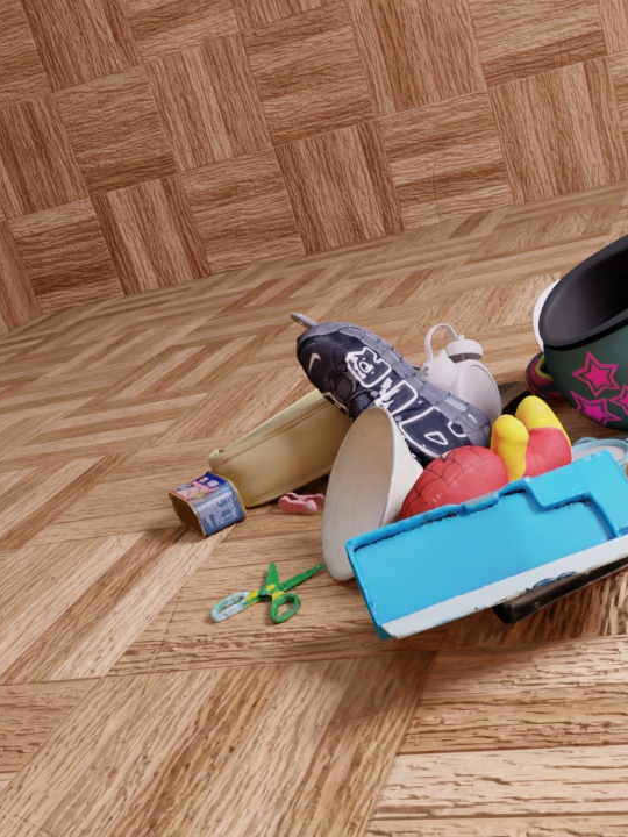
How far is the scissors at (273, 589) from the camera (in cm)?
105.5
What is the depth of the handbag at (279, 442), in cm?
133.8
